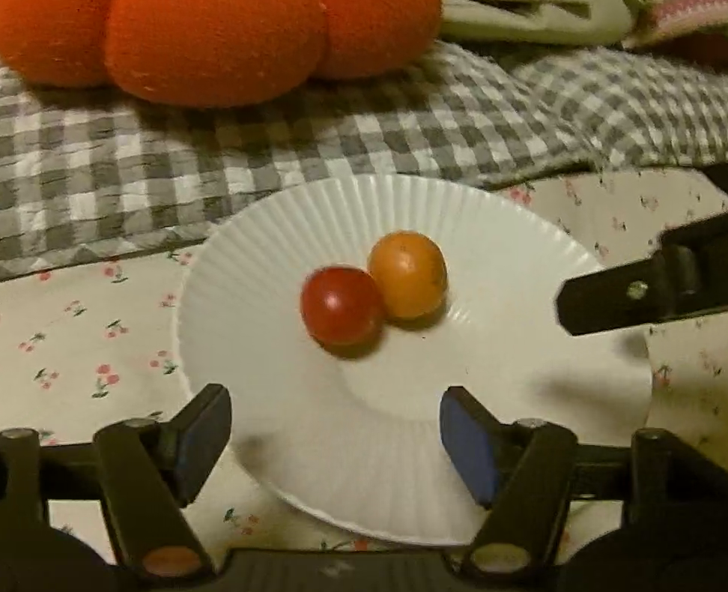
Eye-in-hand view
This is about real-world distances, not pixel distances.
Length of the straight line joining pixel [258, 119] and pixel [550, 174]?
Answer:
8.4 in.
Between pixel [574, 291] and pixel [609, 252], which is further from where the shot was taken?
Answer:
Pixel [609, 252].
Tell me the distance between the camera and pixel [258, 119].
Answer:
13.4 in.
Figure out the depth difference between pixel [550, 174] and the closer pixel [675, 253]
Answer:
11.1 in.
